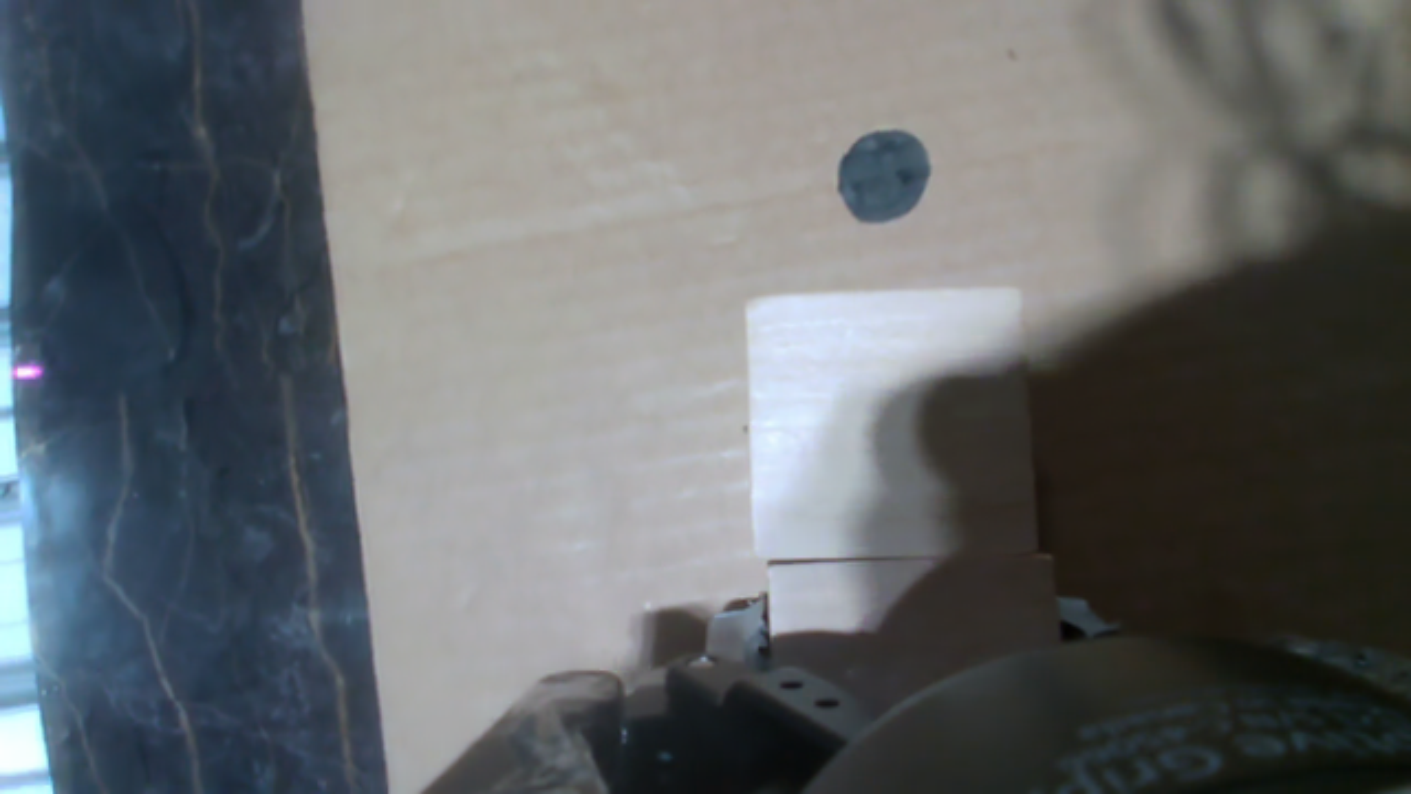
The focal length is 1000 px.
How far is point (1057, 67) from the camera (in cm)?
23.5
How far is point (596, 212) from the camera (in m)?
0.238
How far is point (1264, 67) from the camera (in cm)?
23.2
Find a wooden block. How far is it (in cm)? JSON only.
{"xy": [889, 406], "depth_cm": 17.3}
